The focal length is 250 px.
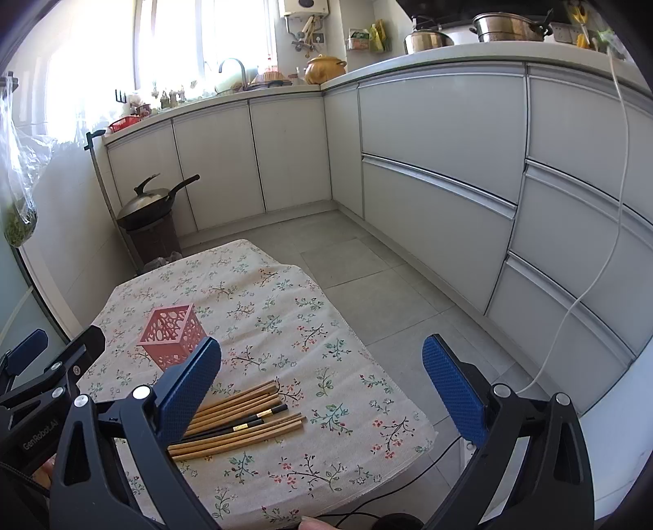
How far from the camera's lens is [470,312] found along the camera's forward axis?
0.691 m

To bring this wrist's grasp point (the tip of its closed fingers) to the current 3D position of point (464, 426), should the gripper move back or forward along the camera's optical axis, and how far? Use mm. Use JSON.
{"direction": "back", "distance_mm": 64}

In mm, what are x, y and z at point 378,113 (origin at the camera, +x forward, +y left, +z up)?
(782, -205, 573)

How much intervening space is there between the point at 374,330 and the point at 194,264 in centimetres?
54.3

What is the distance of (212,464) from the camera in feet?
0.704

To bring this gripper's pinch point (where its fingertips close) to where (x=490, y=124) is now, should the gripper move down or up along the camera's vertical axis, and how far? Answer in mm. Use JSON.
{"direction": "up", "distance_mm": 363}

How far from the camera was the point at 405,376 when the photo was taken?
22.90 inches

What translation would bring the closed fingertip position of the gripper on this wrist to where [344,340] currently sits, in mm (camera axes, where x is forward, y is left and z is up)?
(247, -32, -72)

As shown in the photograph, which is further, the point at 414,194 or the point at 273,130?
the point at 273,130

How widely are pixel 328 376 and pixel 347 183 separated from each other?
1.077 m

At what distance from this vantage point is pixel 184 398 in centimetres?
7.1

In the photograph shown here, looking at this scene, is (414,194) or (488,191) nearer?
(488,191)

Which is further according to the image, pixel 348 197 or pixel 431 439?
pixel 348 197

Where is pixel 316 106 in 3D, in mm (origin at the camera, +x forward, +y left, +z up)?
(1148, 34, 879)

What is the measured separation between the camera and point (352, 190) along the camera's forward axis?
46.95 inches

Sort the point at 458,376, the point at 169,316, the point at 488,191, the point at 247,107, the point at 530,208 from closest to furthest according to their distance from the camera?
the point at 458,376 < the point at 169,316 < the point at 530,208 < the point at 488,191 < the point at 247,107

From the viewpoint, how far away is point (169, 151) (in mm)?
994

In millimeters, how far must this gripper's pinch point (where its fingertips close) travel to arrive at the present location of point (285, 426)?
209

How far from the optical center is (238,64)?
114.0cm

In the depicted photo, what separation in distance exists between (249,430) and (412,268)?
86.3cm

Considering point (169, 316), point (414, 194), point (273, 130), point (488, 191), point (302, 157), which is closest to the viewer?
point (169, 316)

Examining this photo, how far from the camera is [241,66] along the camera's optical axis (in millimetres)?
1163

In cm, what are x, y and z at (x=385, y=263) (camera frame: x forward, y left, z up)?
(102.0, -25.9, 2.7)

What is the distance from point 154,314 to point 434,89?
807mm

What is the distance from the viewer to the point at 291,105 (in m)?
1.109

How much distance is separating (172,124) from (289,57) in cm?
104.8

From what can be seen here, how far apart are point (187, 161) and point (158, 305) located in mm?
928
